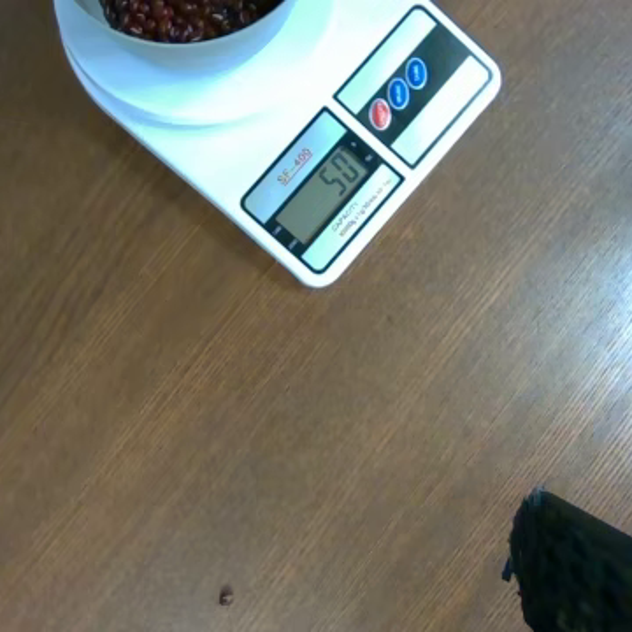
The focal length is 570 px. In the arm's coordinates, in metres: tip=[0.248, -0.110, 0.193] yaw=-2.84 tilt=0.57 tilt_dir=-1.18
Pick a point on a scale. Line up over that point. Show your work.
Scale: at (304, 132)
Going straight down, the gripper lands at: (277, 425)
Offset right in the picture ≈ 0.014 m
Offset up in the picture ≈ 0.147 m
Picture right, in the arm's axes = (cos(yaw), sin(yaw)) = (cos(-2.84), sin(-2.84)) = (-0.955, -0.297)
Picture up, in the arm's axes = (-sin(yaw), cos(yaw)) = (0.297, -0.955)
Move = offset right × picture right + offset up × picture up = 0.014 × (-0.955, -0.297) + 0.147 × (0.297, -0.955) = (0.030, -0.145) m
Goal = tip + move = (0.248, -0.110) + (0.030, -0.145) = (0.278, -0.255) m
Distance to move = √(0.030² + (-0.145)²) = 0.148 m
Lined up already (within 0.02 m)? 0.148 ≥ 0.02, so no
